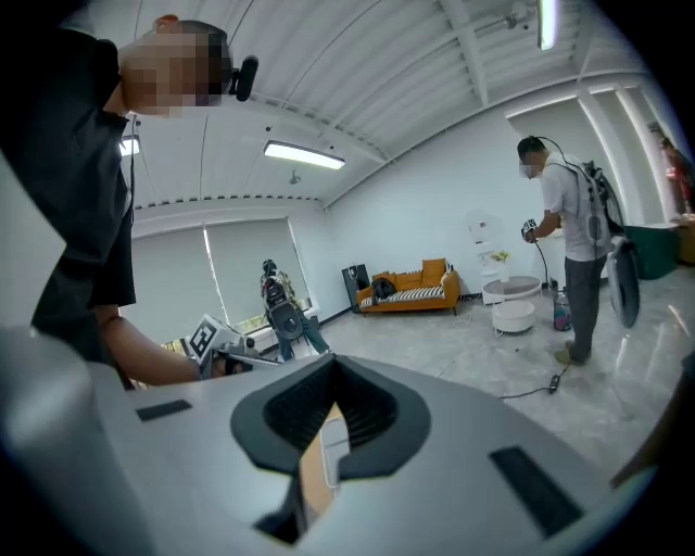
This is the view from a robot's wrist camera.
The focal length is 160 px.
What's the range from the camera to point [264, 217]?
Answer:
Approximately 3.08 meters.
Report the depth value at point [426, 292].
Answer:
About 2.24 meters.
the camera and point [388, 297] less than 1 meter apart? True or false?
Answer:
False
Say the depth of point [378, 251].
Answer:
I'd estimate 3.30 meters.
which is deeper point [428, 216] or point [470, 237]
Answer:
Point [428, 216] sits farther back.
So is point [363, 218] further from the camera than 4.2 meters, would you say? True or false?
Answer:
False
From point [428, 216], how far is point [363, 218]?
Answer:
Roughly 1.36 meters in a straight line.
